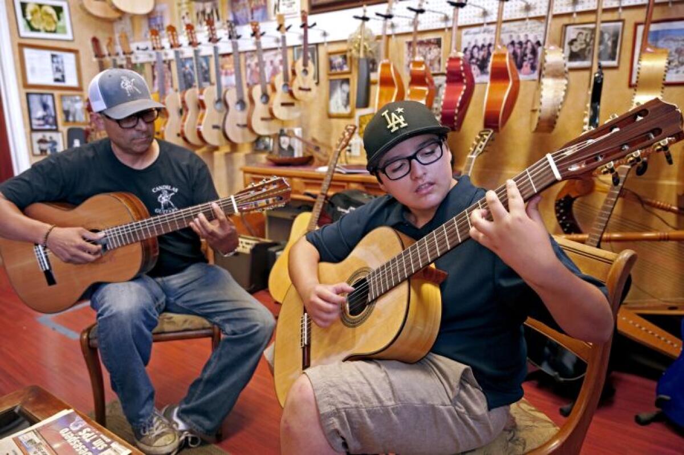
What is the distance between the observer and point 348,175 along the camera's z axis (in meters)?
2.99

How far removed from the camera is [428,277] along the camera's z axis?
111cm

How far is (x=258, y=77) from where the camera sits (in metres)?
4.04

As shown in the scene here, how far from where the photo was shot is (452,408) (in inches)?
40.6

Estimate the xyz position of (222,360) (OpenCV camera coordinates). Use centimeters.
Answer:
(-46, 51, 179)

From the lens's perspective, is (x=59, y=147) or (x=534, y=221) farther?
(x=59, y=147)

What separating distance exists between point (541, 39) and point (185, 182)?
210 cm

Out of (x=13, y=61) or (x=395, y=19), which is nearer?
(x=395, y=19)

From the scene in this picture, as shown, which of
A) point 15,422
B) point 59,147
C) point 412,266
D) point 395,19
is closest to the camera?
point 412,266

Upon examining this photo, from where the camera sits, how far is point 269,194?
1.75 metres

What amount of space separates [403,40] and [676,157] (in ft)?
5.88

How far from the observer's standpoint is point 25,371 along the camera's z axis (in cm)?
240

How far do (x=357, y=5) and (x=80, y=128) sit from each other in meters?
3.10

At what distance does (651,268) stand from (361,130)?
1983mm

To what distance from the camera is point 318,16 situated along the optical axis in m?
3.59

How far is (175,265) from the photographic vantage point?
202 centimetres

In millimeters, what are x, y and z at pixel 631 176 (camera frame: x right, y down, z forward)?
(1538, -271, 2482)

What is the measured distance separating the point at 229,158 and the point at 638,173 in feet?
11.0

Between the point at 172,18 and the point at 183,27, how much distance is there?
0.66 ft

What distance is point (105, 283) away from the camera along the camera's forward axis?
1847 mm

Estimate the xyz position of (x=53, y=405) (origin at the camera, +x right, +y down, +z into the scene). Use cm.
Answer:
(-81, 50, 132)

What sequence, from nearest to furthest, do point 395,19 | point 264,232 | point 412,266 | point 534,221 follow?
point 534,221 < point 412,266 < point 395,19 < point 264,232

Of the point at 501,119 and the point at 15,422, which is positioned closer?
the point at 15,422
